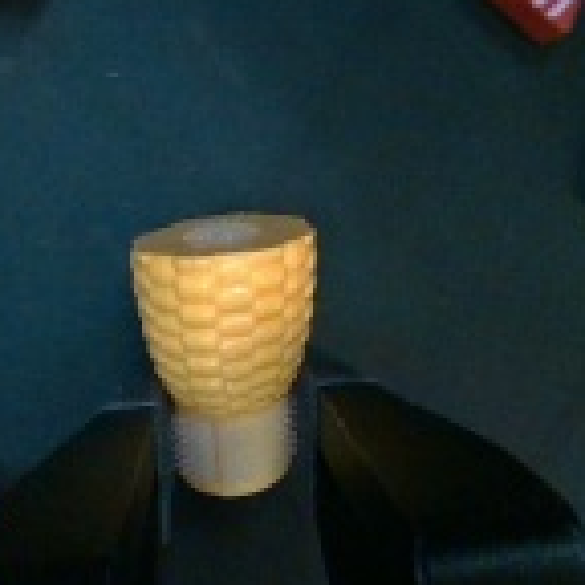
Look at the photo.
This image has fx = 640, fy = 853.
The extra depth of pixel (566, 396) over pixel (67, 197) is 0.033m.
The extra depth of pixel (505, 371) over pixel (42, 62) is 0.032m.
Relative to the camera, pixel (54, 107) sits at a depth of 0.139m.
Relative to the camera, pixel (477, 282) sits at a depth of 0.166m.
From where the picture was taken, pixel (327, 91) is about 0.154m away.
